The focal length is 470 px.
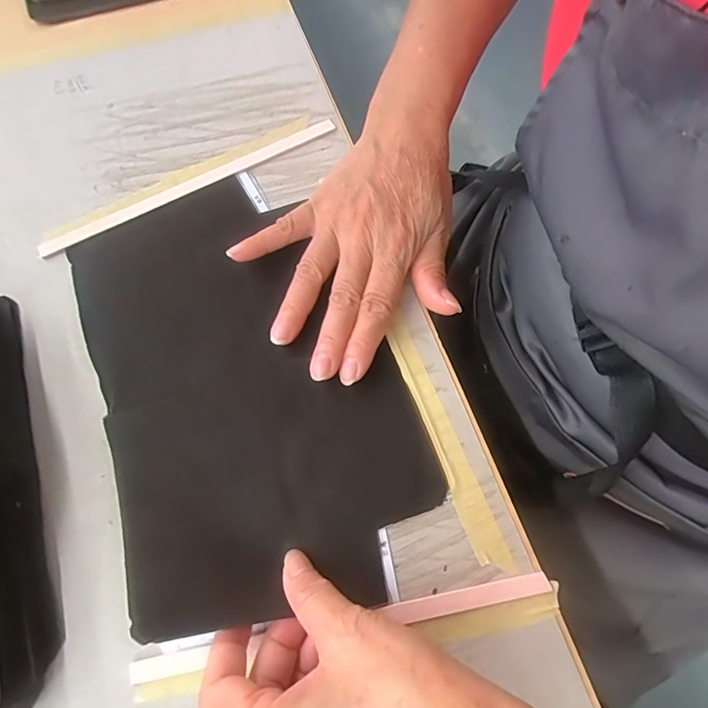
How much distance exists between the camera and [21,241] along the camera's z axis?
313 mm

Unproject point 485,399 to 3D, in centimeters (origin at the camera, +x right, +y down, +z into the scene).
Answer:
(11.3, 3.9, 40.6)

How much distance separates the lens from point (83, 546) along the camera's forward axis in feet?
0.84

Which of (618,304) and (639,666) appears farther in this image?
(639,666)

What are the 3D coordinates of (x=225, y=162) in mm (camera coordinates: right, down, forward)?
(-92, -136, 337)

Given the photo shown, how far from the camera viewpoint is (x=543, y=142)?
0.26 metres

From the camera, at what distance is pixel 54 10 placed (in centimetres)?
38.1

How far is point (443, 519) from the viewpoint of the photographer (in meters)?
0.26

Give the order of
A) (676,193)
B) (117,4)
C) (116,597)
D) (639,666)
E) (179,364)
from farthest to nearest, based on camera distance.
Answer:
1. (117,4)
2. (639,666)
3. (179,364)
4. (116,597)
5. (676,193)

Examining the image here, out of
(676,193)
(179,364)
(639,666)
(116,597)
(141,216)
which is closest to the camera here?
(676,193)

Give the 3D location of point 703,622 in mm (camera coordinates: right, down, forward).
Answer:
(253, 195, 344)

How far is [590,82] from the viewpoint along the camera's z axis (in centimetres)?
22.5

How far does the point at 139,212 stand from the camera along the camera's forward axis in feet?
1.06

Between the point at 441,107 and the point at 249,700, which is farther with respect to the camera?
the point at 441,107

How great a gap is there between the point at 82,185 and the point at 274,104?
149mm

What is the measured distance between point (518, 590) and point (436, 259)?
19.2 centimetres

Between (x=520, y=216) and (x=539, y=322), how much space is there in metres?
0.08

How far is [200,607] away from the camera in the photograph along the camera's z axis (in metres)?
0.23

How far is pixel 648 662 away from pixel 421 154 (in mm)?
402

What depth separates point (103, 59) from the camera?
0.37 meters

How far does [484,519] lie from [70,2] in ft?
1.63

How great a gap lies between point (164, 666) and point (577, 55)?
364 mm

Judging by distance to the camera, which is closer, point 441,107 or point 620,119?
point 620,119
